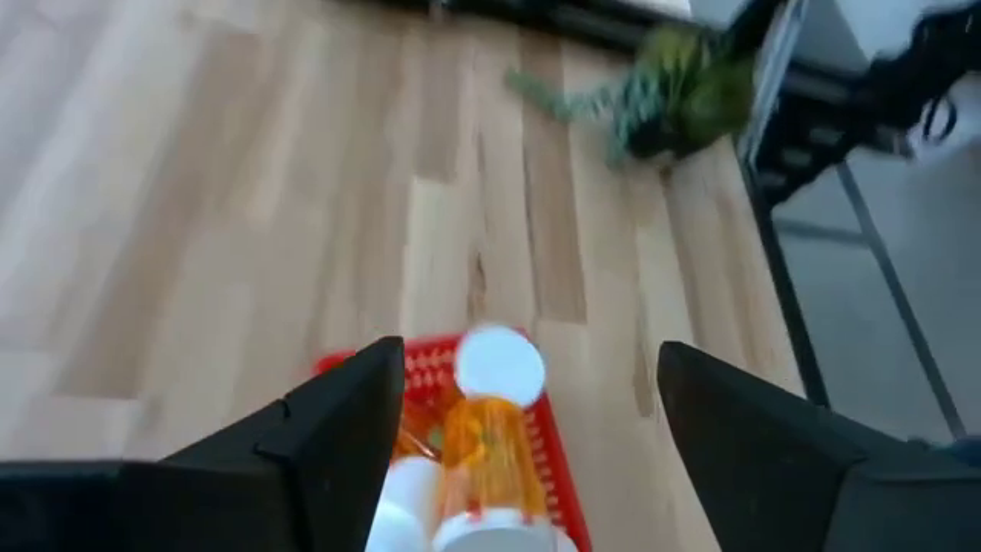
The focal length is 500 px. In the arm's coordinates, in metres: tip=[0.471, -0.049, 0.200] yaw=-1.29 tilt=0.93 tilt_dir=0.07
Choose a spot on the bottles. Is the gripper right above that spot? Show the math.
Bottles: pixel (483, 445)
Going straight down, the gripper lands at: (449, 462)
Offset right in the picture ≈ 0.013 m
Offset up in the picture ≈ 0.006 m
Picture right, in the arm's axes = (cos(yaw), sin(yaw)) = (cos(-1.29), sin(-1.29)) = (0.277, -0.961)
Picture up, in the arm's axes = (-sin(yaw), cos(yaw)) = (0.961, 0.277)
Move = offset right · picture right + offset up · picture up = 0.013 · (0.277, -0.961) + 0.006 · (0.961, 0.277) = (0.009, -0.011) m
Goal = tip + move = (0.471, -0.049) + (0.009, -0.011) = (0.480, -0.060) m
Length of the move = √(0.009² + (-0.011)²) = 0.014 m
Lined up (within 0.02 m)? 0.014 < 0.02, so yes
